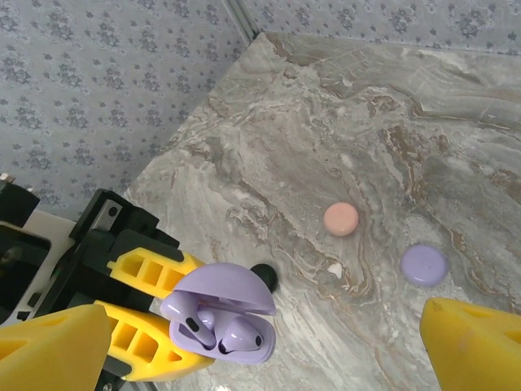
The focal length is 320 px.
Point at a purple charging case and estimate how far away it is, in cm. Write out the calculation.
Pixel: (230, 291)
Edges: (219, 359), (231, 264)
Span in the image = sqrt((231 - 219)^2 + (359 - 264)^2) = 96 px
Real span ≈ 4.1 cm
Depth = focal length * real span / span in the image = 320 * 4.1 / 96 = 13.7 cm
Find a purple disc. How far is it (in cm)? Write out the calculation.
Pixel: (424, 268)
Edges: (417, 284), (430, 247)
Span in the image = sqrt((430 - 417)^2 + (284 - 247)^2) = 39 px
Real span ≈ 4.7 cm
Depth = focal length * real span / span in the image = 320 * 4.7 / 39 = 38.6 cm
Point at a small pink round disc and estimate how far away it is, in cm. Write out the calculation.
Pixel: (340, 216)
Edges: (324, 219), (358, 219)
Span in the image = 358 - 324 = 34 px
Real span ≈ 4.7 cm
Depth = focal length * real span / span in the image = 320 * 4.7 / 34 = 44.2 cm
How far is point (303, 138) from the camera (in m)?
0.579
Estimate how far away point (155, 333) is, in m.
0.150
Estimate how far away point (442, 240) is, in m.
0.392
